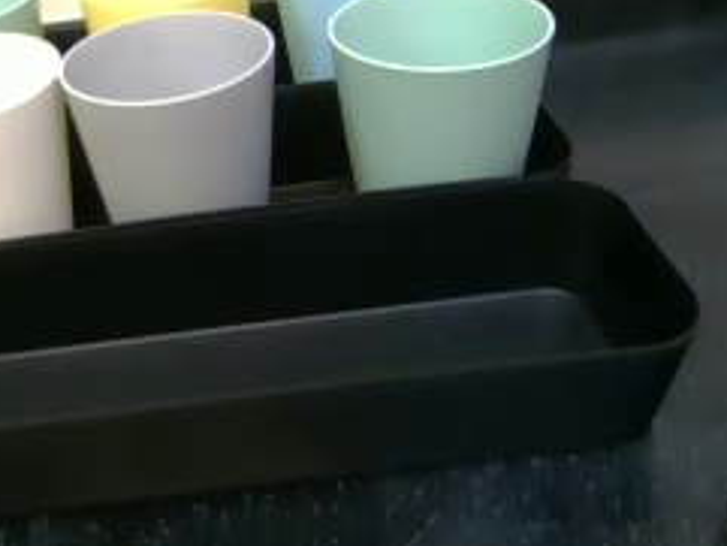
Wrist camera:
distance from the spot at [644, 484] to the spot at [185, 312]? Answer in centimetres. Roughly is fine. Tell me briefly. It's about 15 centimetres.
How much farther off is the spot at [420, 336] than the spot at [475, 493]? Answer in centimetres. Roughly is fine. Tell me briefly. The spot at [420, 336] is 6 centimetres farther back.
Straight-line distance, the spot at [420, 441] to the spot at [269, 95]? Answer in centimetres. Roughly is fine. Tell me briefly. Estimated: 13 centimetres.
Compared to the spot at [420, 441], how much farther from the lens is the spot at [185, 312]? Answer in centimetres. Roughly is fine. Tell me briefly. By about 6 centimetres.
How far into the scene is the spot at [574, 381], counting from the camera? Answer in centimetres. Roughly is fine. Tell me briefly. Around 27 centimetres.
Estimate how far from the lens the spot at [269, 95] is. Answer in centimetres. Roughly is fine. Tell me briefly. The spot at [269, 95] sits about 33 centimetres away.
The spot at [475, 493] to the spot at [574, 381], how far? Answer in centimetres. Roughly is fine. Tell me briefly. It comes to 4 centimetres.
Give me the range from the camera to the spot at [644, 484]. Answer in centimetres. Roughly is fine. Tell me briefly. It's roughly 29 centimetres from the lens.
